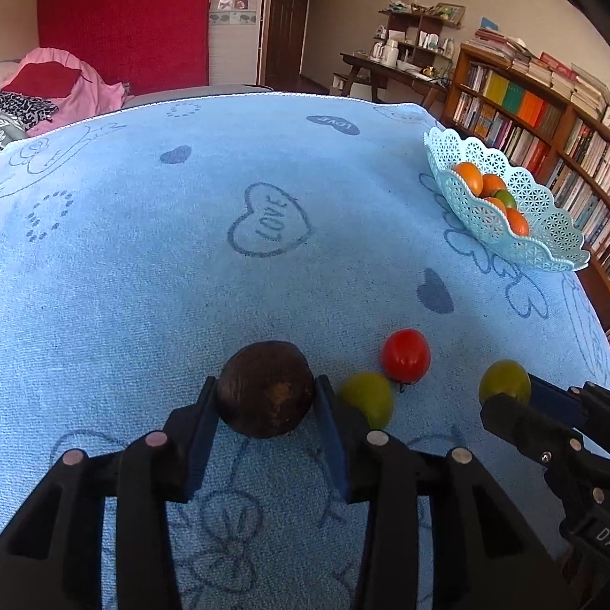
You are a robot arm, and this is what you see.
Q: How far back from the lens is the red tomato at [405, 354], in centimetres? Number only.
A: 12.7
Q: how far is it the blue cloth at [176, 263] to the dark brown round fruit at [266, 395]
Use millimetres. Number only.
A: 104
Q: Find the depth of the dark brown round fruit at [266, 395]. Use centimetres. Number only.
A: 10.1
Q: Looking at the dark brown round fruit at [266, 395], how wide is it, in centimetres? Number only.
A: 3.8
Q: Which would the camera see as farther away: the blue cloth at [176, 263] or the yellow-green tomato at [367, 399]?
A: blue cloth
